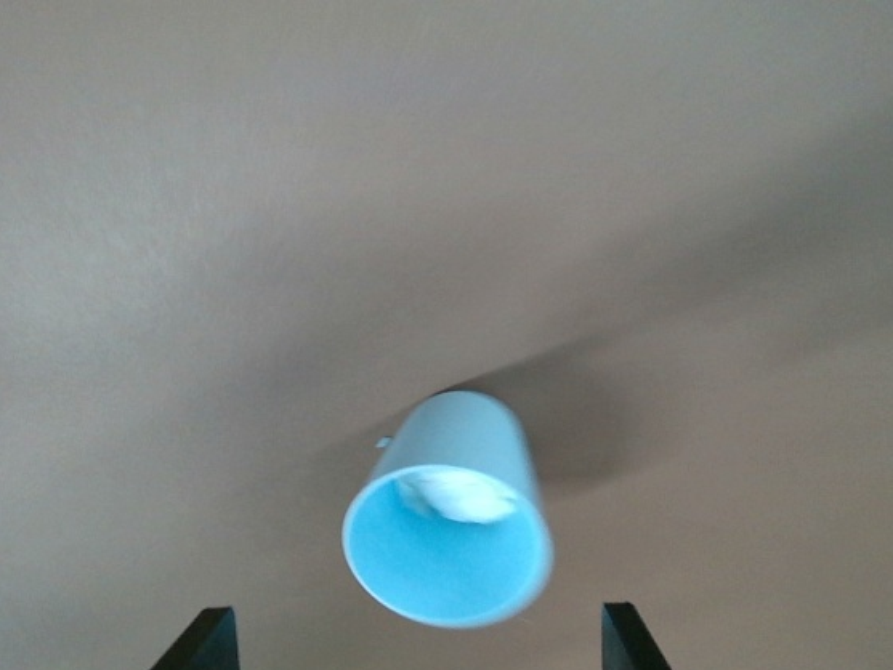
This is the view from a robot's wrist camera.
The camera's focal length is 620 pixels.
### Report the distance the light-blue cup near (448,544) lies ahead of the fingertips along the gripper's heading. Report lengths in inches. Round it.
about 5 inches

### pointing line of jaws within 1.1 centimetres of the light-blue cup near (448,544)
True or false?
false

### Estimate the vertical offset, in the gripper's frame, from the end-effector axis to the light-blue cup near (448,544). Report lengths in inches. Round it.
down 1 inch

